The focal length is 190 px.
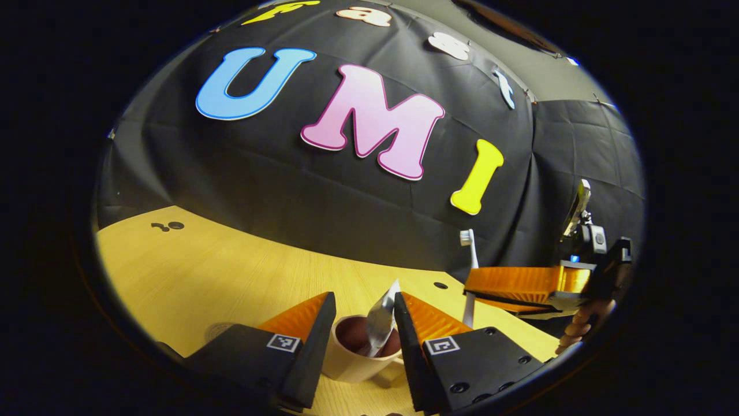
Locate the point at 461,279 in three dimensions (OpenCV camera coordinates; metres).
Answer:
(0.426, 0.349, 0.748)

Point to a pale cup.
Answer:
[353,361]

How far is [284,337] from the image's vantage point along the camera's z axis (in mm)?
64

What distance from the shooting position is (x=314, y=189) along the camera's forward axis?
475 mm

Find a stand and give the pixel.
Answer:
(579, 211)

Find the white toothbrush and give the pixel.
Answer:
[468,240]

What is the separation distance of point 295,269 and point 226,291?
7.92 inches

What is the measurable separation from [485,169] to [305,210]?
25.46 inches

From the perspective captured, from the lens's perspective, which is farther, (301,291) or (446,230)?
(446,230)

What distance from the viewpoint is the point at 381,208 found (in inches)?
21.42

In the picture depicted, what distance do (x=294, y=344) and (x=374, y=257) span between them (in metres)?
0.557

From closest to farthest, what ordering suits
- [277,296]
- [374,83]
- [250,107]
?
[277,296], [250,107], [374,83]

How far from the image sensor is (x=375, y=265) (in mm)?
611

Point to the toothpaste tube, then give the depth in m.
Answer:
(381,318), 0.130 m

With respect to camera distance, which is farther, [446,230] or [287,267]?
[446,230]

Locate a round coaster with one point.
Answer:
[218,331]

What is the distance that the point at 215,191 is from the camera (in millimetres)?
392

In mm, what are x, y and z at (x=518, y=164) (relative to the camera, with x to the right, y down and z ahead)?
(672, -252, 617)

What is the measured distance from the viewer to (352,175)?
1.591 ft

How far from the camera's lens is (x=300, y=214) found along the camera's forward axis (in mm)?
491

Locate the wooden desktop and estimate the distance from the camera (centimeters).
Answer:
(231, 277), 27.0 centimeters

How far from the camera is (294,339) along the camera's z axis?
6.5 cm

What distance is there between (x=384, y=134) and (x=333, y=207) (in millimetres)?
270
